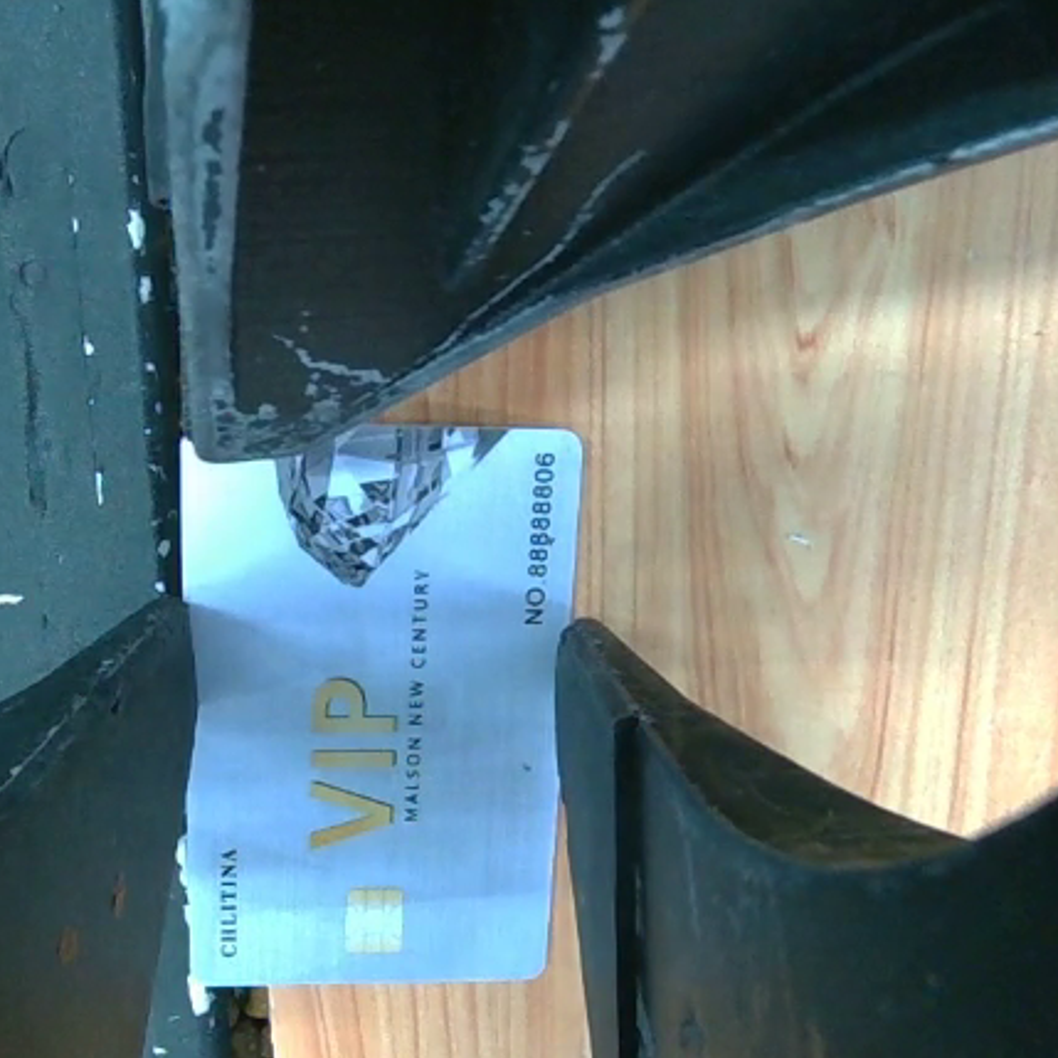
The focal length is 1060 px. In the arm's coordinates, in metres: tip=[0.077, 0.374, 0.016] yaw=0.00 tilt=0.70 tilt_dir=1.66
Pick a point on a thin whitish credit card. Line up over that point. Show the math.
Thin whitish credit card: at (373, 548)
Where the gripper would land: (376, 632)
Error right in the picture ≈ 0.000 m
Error up in the picture ≈ 0.012 m
Picture right, in the arm's axes = (cos(yaw), sin(yaw)) = (cos(0.00), sin(0.00)) = (1.000, 0.000)
Picture up, in the arm's axes = (-sin(yaw), cos(yaw)) = (0.000, 1.000)
Move = error right × picture right + error up × picture up = 0.000 × (1.000, 0.000) + 0.012 × (0.000, 1.000) = (0.000, 0.012) m
Target = tip + move = (0.077, 0.374) + (0.000, 0.012) = (0.077, 0.386) m
Distance to move = √(0.000² + 0.012²) = 0.012 m
Lined up already (within 0.02 m)? 0.012 < 0.02, so yes
